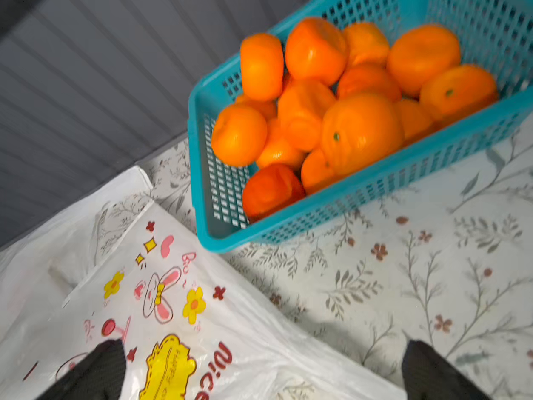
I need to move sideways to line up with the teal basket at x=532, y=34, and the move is 210 mm to the right.
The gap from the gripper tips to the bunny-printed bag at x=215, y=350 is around 243 mm.
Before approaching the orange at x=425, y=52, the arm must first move 167 mm to the right and 78 mm up.
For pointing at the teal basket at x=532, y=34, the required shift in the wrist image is up.
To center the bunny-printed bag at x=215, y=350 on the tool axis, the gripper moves 57 mm to the left and 189 mm down.
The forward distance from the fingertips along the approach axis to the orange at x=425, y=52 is 275 mm.
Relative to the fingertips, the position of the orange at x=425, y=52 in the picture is higher.
